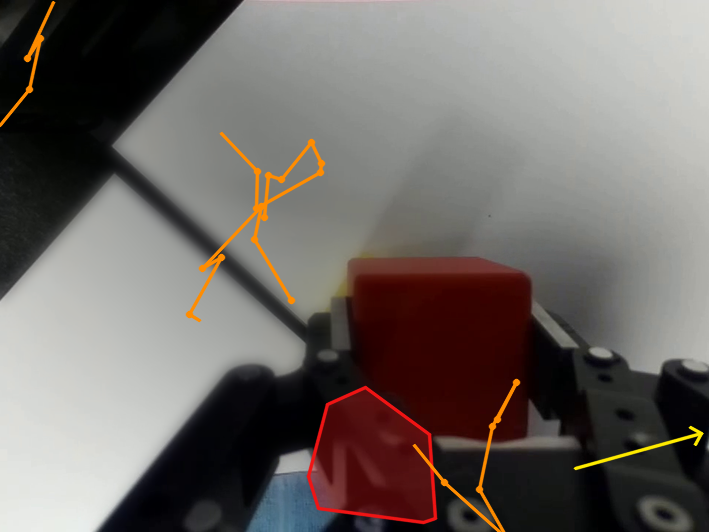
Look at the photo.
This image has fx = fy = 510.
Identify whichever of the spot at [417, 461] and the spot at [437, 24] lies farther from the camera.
the spot at [437, 24]
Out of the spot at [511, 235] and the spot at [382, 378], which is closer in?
The spot at [382, 378] is closer to the camera.
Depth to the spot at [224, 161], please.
The depth is 26.0 centimetres.
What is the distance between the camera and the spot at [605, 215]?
29.0 centimetres, roughly.
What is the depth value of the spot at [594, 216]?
Roughly 29.0 centimetres.
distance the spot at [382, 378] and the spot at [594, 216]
Close to 19.8 centimetres.
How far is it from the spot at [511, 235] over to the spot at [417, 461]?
Looks like 22.5 centimetres.
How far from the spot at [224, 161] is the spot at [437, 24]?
Estimated: 12.7 centimetres.
